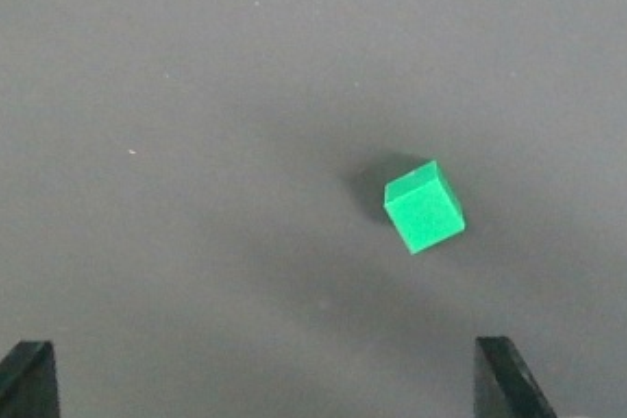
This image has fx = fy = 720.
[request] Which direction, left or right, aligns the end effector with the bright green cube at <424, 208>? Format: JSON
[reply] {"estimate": "right"}
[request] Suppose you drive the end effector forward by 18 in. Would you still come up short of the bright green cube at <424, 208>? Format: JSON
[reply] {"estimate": false}
